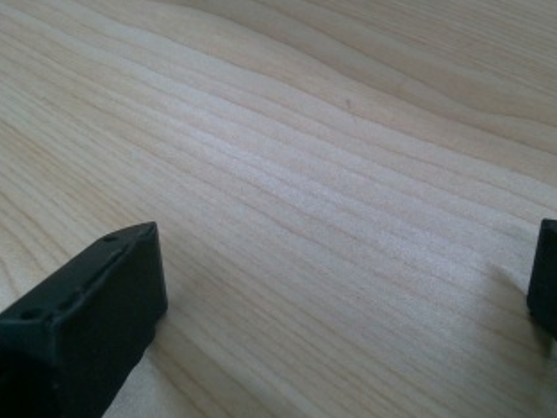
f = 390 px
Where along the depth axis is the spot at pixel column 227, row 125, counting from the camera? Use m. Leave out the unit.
0.124
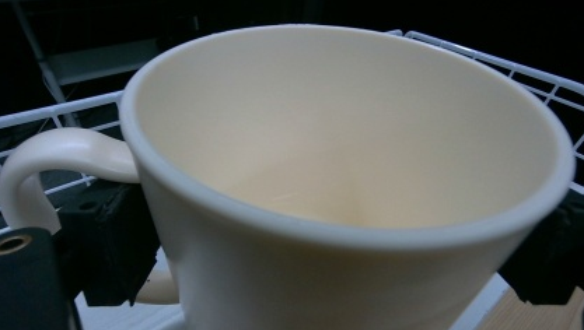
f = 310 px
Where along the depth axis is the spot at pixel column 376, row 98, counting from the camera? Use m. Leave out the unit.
0.125
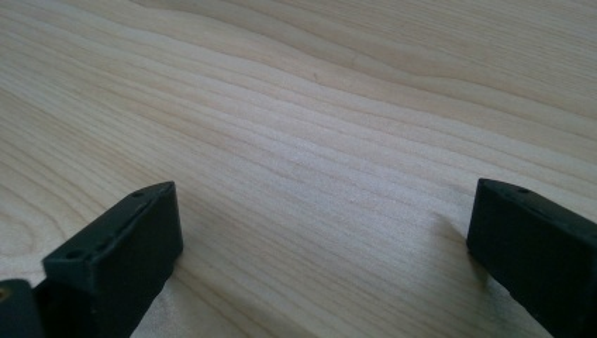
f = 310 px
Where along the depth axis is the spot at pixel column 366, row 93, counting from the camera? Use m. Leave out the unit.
0.125
